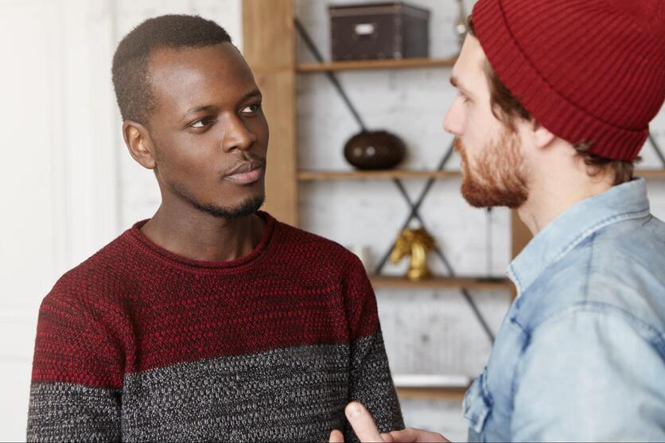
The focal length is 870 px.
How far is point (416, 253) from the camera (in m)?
3.883
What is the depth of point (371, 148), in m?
3.832
